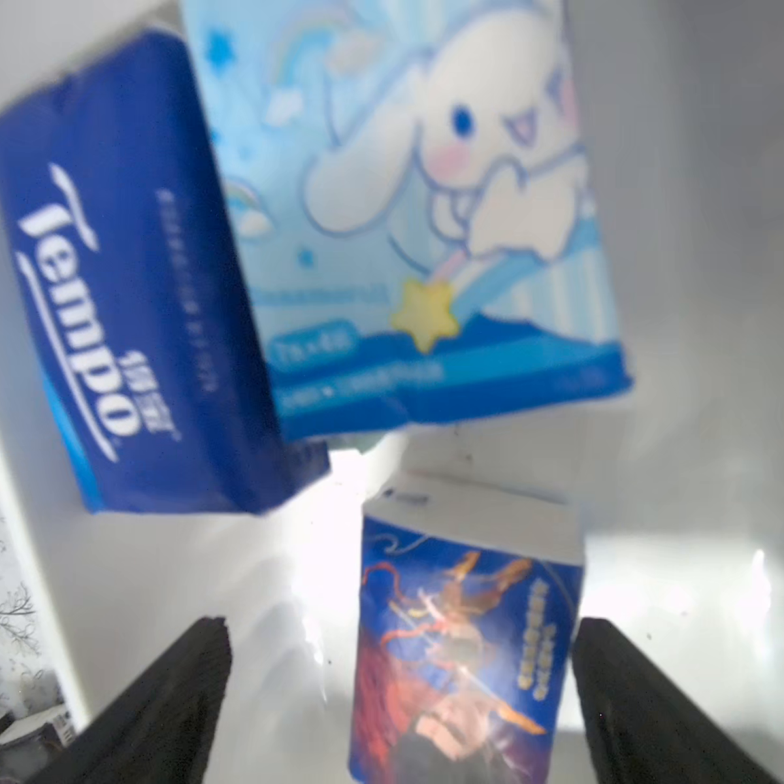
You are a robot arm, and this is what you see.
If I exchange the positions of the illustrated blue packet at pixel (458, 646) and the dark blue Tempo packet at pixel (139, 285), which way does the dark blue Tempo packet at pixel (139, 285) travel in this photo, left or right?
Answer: right
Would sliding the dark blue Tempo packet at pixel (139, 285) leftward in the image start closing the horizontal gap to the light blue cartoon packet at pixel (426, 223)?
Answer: no
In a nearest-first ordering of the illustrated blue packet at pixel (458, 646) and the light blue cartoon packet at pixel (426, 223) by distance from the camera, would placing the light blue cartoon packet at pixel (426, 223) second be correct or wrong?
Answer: wrong
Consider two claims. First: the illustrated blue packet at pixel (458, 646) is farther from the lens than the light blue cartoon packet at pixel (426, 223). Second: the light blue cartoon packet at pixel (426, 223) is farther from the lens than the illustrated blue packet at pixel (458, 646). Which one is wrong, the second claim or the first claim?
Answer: the second claim
